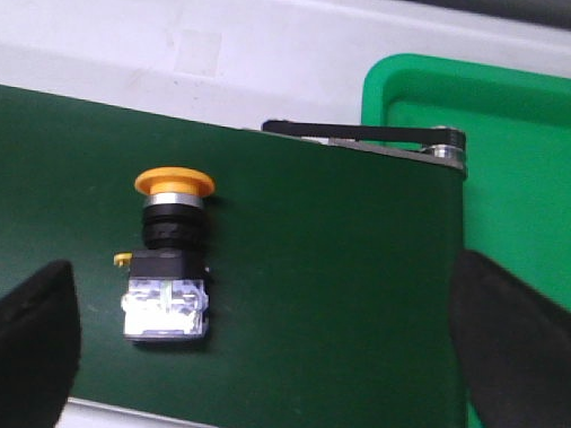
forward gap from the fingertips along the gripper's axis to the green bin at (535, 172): 26.0 cm.
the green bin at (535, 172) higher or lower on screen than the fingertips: Higher.
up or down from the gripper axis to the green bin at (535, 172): Down.
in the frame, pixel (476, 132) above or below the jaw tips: Above.
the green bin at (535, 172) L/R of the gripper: Right.
